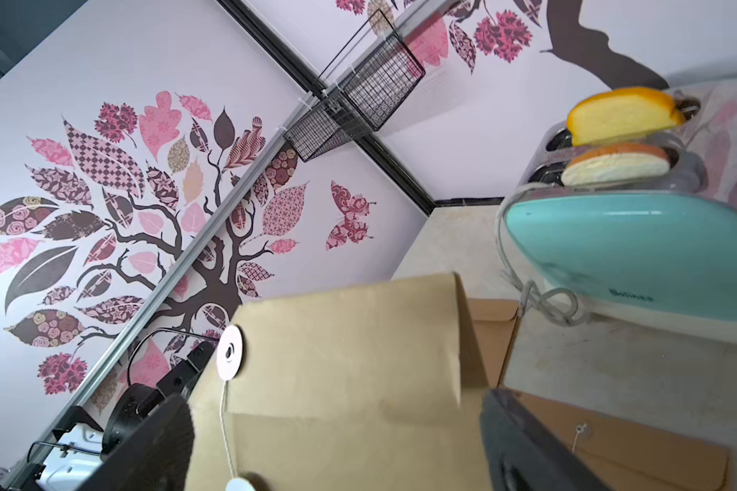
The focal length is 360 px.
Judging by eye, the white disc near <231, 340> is 0.187 metres from the camera.
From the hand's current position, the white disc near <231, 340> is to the left.
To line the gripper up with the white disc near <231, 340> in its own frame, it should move 0.055 metres left and 0.053 metres down.
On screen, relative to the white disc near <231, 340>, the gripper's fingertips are lower.
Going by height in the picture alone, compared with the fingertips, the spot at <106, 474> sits lower.
